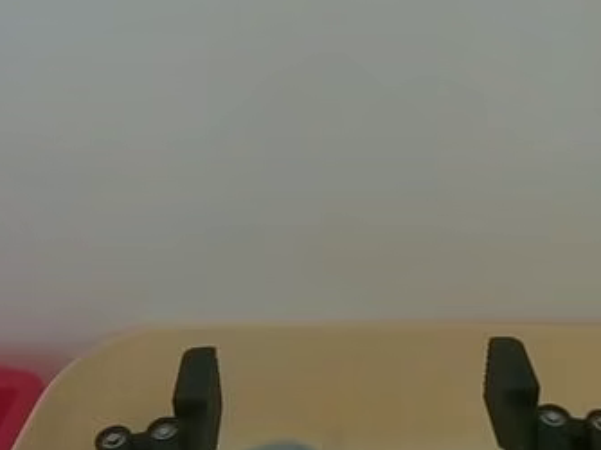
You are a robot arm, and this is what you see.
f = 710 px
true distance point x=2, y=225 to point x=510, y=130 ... 0.214 m
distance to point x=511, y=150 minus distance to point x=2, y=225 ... -0.047 m
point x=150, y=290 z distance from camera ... 0.323 m
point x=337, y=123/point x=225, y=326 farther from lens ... point x=225, y=326
